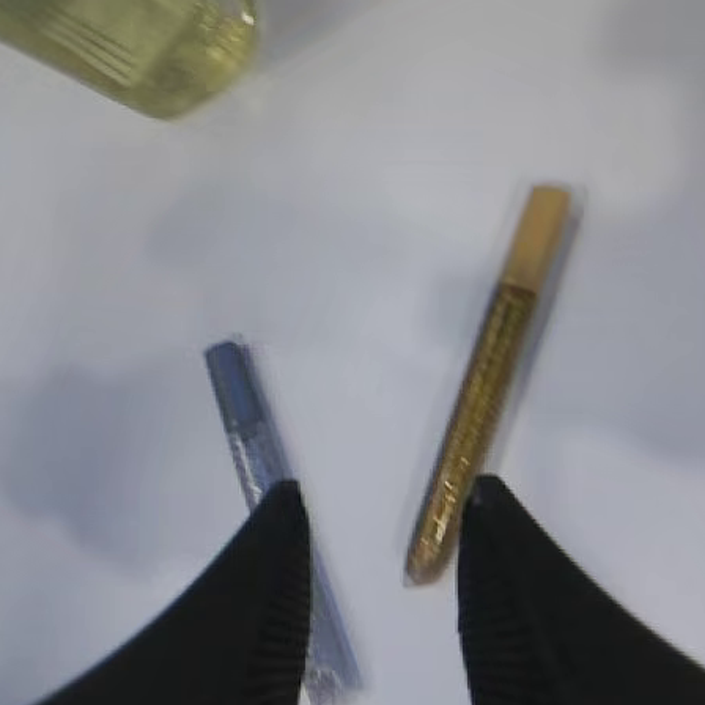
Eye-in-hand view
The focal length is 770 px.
As a shutter curtain closes across the frame starting from the left, which is hidden last, the silver glue pen near x=331, y=679 or the yellow bottle near x=159, y=49?
The silver glue pen
If this shot were printed on clear film and looked at from the back, would the yellow bottle near x=159, y=49 appear on the right or left of the gold glitter glue pen near x=537, y=246?
Right
If a robot mixed up left and right and fetched what it thought was the left one of the silver glue pen near x=331, y=679 and the gold glitter glue pen near x=537, y=246 in this image, which would it bring, the gold glitter glue pen near x=537, y=246 or the silver glue pen near x=331, y=679?
The gold glitter glue pen
If the image were displayed upside down on a monitor, which of the gold glitter glue pen near x=537, y=246 or the silver glue pen near x=331, y=679 would a viewer see further up the screen?
The silver glue pen
